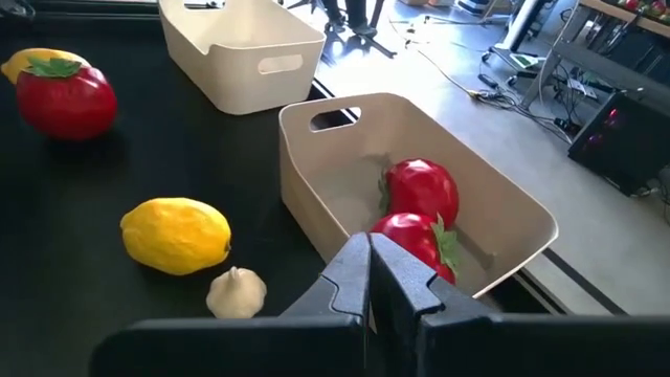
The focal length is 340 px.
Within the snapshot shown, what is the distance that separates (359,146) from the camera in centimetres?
34.7

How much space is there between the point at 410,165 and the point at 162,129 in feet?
0.812

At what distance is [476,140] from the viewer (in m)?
2.209

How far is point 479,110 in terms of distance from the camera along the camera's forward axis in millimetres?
2556

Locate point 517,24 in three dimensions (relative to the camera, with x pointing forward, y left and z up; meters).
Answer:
(3.517, -1.836, 1.713)

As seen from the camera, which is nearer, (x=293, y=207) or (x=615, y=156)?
(x=293, y=207)

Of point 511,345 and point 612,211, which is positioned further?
point 612,211

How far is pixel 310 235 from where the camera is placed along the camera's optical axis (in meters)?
0.274

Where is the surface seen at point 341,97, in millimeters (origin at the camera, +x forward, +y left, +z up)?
(298, -1, 80)

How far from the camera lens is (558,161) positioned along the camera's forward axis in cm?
222.2

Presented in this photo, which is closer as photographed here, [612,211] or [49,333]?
[49,333]

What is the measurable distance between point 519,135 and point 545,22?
234.8 cm

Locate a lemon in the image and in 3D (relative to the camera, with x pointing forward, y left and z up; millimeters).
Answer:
[175,235], at (207, 101, -28)

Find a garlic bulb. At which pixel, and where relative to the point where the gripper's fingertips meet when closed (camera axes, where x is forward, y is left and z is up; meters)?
(236,291), offset (0.098, 0.075, -0.044)

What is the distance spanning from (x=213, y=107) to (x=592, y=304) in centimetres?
165.1

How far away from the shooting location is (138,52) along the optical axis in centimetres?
44.2

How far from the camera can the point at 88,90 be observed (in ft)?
0.902

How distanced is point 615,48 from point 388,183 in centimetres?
301.1

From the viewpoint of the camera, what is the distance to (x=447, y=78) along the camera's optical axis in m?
2.885
